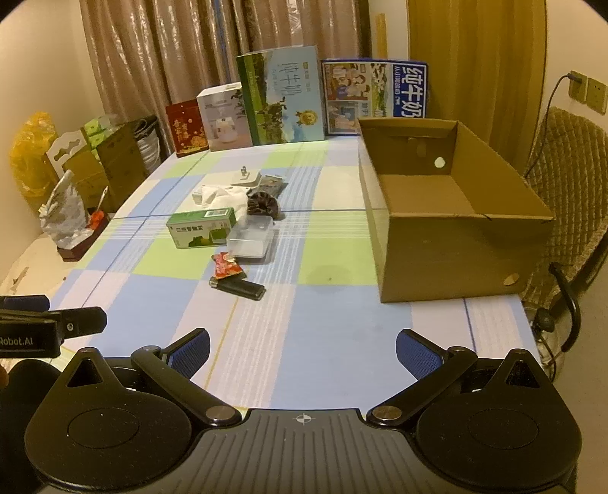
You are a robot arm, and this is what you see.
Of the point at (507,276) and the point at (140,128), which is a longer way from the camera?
the point at (140,128)

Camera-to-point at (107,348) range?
32.2 cm

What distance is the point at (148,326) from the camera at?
34.6 cm

